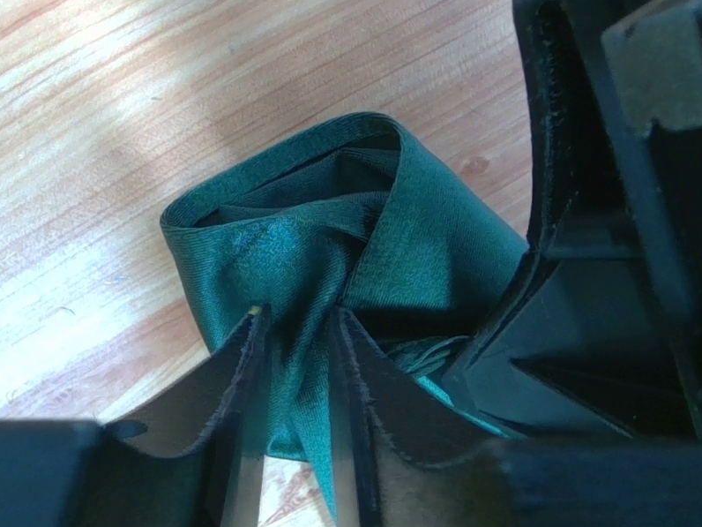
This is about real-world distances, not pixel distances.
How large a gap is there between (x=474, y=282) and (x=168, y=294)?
0.082m

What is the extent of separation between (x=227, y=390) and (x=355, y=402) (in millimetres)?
20

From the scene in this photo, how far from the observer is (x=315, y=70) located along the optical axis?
0.157 metres

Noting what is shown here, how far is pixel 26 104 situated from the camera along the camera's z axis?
137 mm

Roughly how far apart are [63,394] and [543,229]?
0.130 m

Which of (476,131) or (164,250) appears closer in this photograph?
(164,250)

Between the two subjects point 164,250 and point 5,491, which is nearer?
point 5,491

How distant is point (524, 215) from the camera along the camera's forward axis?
0.600ft

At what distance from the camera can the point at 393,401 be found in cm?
8.9

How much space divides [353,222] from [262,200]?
0.089ft

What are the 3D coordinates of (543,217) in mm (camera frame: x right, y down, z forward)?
(28, -7, 87)

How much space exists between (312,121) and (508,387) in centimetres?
8.6

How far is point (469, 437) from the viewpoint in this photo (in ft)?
0.249

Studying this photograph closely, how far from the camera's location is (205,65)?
0.486 feet

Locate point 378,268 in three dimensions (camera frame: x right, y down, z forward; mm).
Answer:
(7, 1, 144)

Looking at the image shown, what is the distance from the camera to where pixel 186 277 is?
143 mm

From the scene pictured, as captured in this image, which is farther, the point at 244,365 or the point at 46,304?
the point at 46,304

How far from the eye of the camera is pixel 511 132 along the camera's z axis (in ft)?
0.582

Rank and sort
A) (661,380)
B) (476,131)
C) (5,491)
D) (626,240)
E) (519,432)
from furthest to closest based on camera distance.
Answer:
(476,131)
(519,432)
(661,380)
(626,240)
(5,491)

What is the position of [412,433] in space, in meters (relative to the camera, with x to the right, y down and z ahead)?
(0.008, 0.022, 0.075)

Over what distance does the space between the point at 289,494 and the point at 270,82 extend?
0.398ft

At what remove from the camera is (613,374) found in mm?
110

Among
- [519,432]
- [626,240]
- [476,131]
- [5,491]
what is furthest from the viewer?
[476,131]
